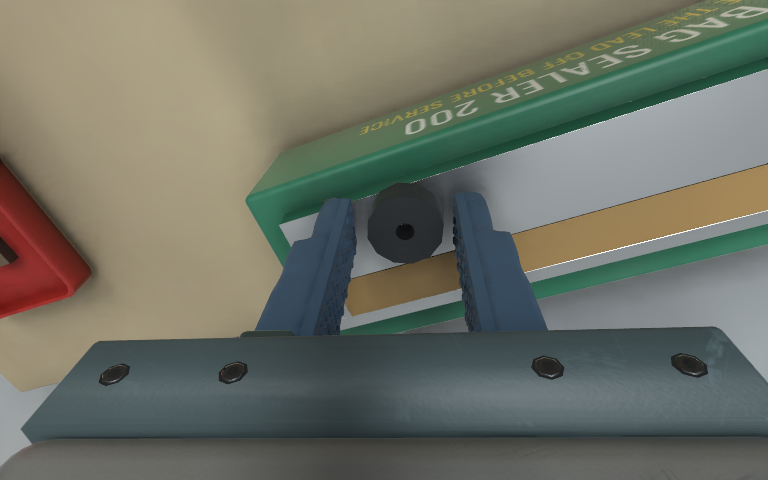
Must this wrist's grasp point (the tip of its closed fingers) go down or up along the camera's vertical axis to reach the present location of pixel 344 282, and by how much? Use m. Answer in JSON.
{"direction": "down", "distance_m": 0.021}

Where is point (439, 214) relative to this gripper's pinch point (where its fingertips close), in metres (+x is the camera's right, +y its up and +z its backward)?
(0.012, 0.001, 0.012)

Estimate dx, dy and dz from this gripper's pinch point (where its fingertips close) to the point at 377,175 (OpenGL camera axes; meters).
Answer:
(-0.010, 0.018, -0.010)

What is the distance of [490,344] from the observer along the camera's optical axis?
74mm

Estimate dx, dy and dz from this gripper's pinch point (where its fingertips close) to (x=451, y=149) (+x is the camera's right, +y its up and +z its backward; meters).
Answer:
(0.018, 0.026, -0.003)

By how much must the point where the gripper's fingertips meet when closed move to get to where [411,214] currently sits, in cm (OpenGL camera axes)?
(0.2, 0.1, 1.3)

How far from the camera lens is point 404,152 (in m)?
0.168

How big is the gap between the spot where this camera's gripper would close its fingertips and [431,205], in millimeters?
18

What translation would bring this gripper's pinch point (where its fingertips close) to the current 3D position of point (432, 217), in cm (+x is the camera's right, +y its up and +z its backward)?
(0.9, 0.0, 1.3)

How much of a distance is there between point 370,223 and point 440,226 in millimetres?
24

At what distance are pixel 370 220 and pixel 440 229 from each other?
0.024 meters

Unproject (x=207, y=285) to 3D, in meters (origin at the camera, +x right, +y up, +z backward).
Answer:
(-0.114, -0.029, -0.286)

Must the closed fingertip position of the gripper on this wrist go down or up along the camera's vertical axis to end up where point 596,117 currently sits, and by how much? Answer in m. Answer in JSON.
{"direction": "up", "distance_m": 0.035}

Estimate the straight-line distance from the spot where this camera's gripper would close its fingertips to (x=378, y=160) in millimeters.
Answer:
26

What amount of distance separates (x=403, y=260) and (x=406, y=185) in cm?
2.7

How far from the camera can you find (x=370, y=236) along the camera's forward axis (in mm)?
156

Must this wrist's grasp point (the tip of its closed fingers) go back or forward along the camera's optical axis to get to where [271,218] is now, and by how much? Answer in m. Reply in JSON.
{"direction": "forward", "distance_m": 0.023}

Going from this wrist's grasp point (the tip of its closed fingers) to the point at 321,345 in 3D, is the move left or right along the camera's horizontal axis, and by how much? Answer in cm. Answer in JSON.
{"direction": "left", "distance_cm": 1.8}

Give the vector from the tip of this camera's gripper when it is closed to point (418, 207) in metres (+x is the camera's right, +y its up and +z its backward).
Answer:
(0.004, 0.003, 0.015)

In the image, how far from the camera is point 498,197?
6.49 inches
